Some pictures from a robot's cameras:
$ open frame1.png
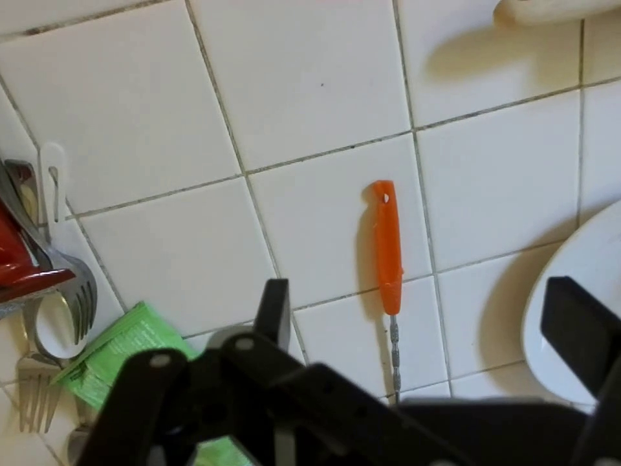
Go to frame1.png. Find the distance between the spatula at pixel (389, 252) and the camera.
324mm

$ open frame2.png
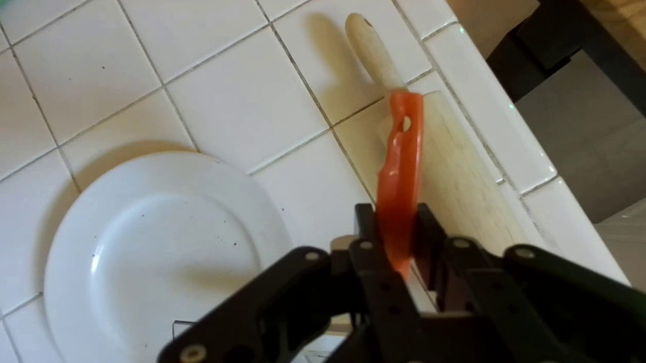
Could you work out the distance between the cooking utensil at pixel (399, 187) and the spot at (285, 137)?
190mm

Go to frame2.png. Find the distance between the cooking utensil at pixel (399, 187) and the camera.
159mm

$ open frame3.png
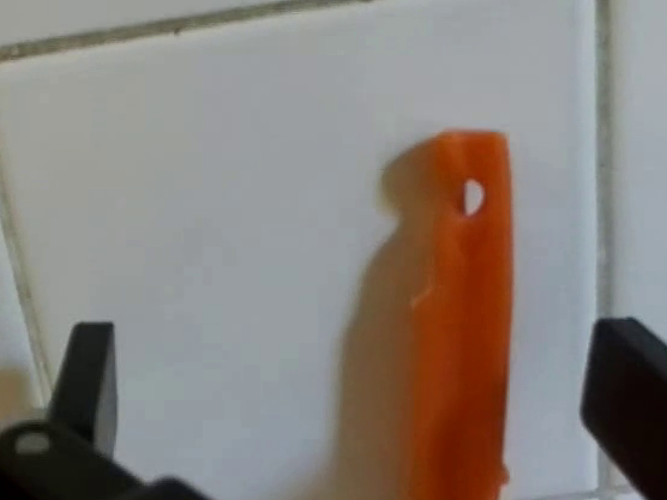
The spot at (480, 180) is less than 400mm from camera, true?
yes

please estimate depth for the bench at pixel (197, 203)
162mm

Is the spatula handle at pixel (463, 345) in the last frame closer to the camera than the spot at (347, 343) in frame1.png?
yes

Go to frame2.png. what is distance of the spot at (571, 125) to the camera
1194mm

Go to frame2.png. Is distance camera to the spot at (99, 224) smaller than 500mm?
yes

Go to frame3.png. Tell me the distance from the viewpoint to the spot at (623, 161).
172mm

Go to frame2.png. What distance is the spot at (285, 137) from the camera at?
333mm

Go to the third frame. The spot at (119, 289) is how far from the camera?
165mm

